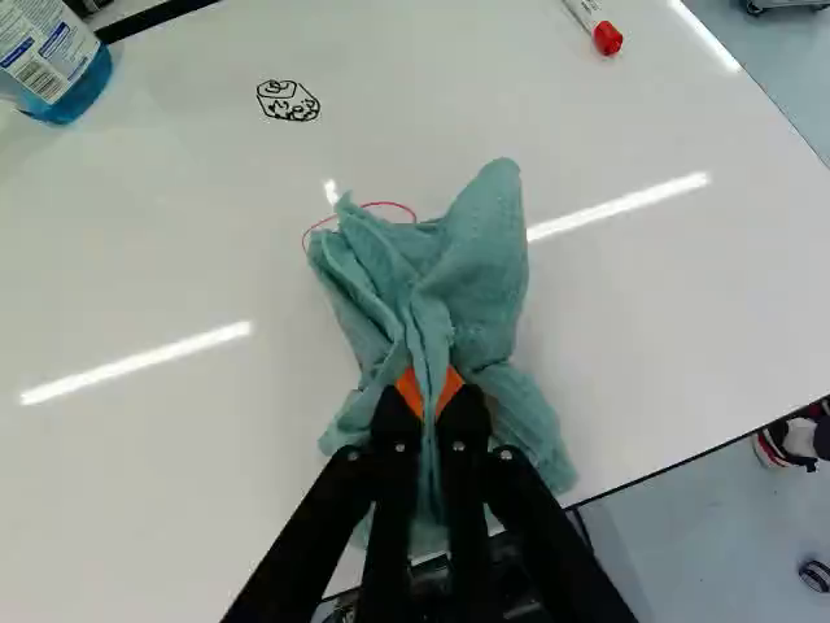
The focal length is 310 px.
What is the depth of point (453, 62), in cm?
29.6
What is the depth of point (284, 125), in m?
0.29
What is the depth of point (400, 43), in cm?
30.7
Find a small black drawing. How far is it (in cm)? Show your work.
Pixel: (288, 99)
Edges: (258, 100), (318, 100)
Size in pixels = 318 − 258 = 60 px
Real size ≈ 6.1 cm
Distance = focal length × real size ÷ size in pixels = 310 × 6.1 ÷ 60 = 31.5 cm
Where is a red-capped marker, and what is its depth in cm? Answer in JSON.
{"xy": [606, 34], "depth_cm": 27.4}
